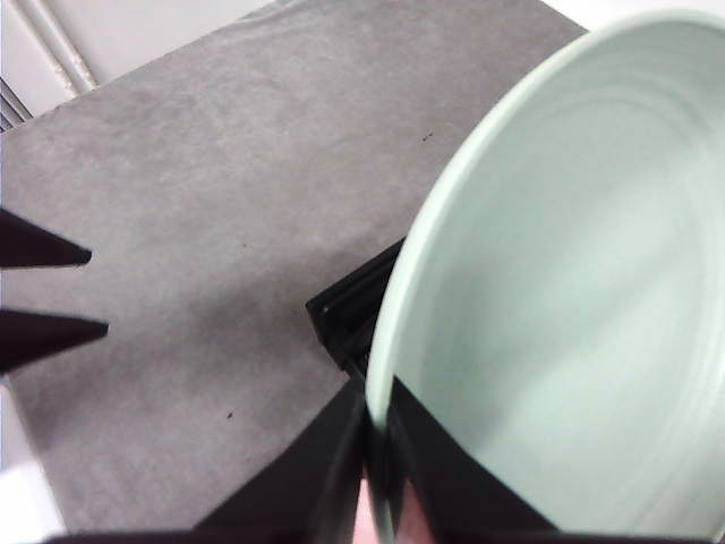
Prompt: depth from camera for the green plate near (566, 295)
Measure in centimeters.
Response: 18.0cm

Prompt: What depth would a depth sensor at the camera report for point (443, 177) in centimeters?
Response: 11.4cm

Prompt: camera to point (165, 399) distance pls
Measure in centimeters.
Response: 46.5cm

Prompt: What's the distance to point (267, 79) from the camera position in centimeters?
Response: 66.9cm

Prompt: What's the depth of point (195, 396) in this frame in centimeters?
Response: 46.5cm

